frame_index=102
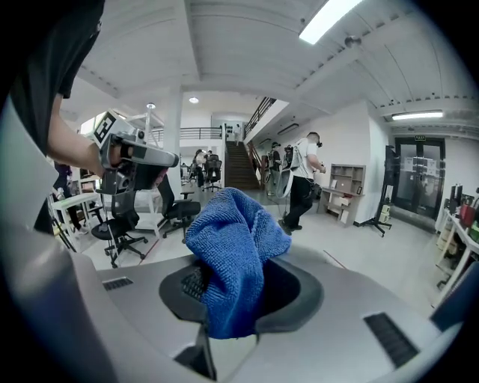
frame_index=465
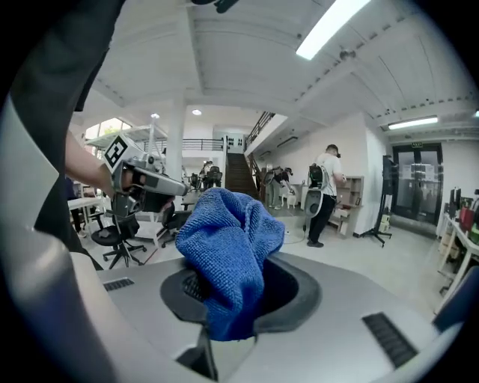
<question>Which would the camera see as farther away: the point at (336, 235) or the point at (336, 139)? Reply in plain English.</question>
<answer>the point at (336, 139)</answer>
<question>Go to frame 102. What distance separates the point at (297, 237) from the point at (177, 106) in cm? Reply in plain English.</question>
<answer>I get 321 cm.</answer>
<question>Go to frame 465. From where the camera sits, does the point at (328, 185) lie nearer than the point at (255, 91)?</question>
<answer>yes</answer>
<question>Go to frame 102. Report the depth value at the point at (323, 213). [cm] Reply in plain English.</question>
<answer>Maybe 268 cm.</answer>
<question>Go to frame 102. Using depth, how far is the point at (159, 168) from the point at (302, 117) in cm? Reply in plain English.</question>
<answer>438 cm or so.</answer>
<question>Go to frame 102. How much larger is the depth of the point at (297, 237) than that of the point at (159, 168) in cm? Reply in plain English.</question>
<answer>157 cm, approximately.</answer>
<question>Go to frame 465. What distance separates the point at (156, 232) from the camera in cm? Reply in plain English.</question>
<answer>It's about 165 cm away.</answer>
